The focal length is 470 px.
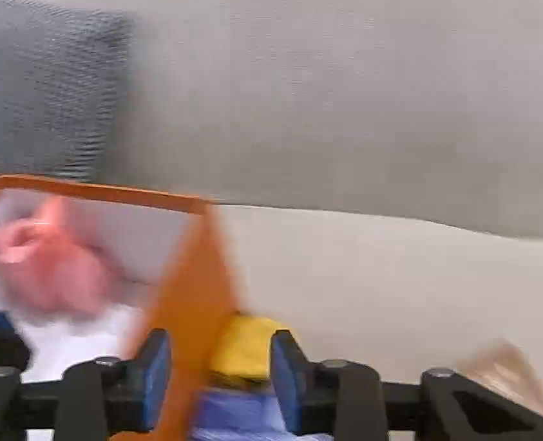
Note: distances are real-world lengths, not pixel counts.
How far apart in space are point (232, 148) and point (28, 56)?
0.245 metres

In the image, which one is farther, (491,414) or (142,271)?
(142,271)

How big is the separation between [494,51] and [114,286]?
431 millimetres

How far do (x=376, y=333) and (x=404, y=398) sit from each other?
0.287 m

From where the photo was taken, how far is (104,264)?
39.7cm

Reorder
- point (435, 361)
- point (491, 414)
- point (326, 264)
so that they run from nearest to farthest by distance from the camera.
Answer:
point (491, 414) → point (435, 361) → point (326, 264)

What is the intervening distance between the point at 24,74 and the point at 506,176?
0.522 metres

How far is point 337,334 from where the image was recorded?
368mm

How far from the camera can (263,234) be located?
0.467 meters

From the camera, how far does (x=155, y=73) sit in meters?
0.505

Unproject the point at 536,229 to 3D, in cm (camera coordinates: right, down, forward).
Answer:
(29.7, 0.9, 47.9)

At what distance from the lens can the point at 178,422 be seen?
0.296 meters

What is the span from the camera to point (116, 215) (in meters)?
0.354

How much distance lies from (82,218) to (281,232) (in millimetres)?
190

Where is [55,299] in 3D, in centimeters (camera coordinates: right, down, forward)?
(-18.2, 6.7, 37.3)

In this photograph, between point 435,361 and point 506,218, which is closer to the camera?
point 435,361

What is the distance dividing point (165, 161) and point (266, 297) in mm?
219

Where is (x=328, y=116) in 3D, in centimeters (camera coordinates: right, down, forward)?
(5.9, -10.6, 48.5)

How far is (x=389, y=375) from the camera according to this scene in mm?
332

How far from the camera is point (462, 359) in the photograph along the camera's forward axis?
1.109 ft

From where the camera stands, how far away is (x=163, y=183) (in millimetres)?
545

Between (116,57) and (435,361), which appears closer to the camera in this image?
(435,361)

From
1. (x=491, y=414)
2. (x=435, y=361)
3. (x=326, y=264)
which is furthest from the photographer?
(x=326, y=264)
